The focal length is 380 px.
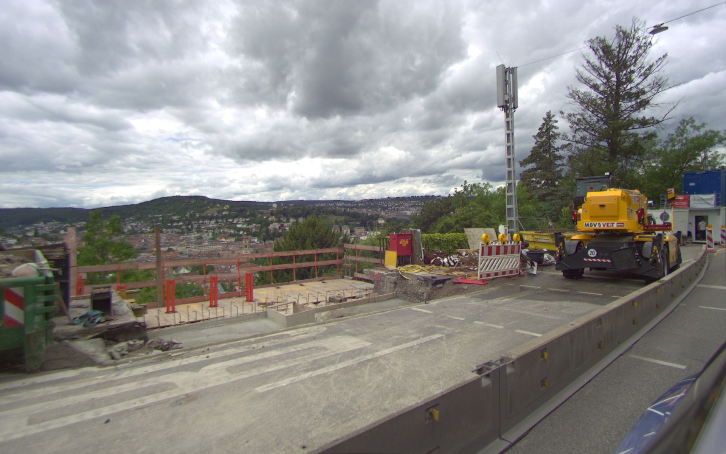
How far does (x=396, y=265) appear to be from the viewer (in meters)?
12.1

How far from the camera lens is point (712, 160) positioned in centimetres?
3866

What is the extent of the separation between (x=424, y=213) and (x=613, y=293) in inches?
2163

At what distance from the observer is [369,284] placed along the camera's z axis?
13.1 metres

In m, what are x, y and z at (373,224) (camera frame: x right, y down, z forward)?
(0.69, 0.08, 16.41)

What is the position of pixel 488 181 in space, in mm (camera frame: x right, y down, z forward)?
(18112, -5550, 52287)

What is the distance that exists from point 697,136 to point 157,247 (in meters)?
42.3

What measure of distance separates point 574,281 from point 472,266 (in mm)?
3016

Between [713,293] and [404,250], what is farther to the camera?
[404,250]

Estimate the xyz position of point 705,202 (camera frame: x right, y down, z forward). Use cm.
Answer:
(2715, -153, 2930)

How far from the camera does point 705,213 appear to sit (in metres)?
31.4

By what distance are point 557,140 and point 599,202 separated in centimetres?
3003

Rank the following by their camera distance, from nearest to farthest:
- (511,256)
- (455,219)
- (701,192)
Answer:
1. (511,256)
2. (455,219)
3. (701,192)

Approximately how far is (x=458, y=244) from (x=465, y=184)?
40.8m

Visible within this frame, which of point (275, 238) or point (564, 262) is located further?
point (275, 238)

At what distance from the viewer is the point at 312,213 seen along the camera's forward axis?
2158 centimetres

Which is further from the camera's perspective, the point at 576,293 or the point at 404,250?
the point at 404,250

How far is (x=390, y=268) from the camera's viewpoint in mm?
11706

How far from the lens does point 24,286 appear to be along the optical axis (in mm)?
3793

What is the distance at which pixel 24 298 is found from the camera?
12.4 ft

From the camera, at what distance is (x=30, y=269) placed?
4462mm

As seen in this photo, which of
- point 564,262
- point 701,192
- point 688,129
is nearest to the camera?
point 564,262

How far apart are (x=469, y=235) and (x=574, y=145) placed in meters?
24.0
